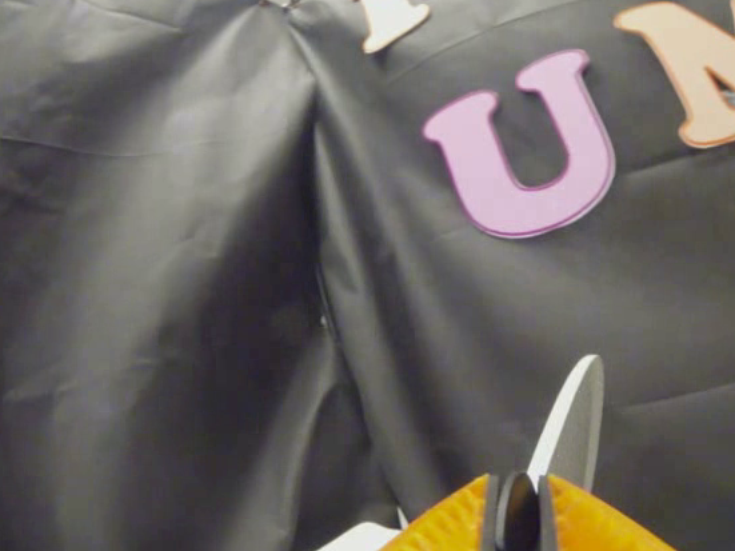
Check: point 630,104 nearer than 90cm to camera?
yes
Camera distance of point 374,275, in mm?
697
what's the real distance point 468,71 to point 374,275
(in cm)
42.0
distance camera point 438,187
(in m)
0.658
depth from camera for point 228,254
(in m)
0.660
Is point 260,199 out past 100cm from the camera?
no
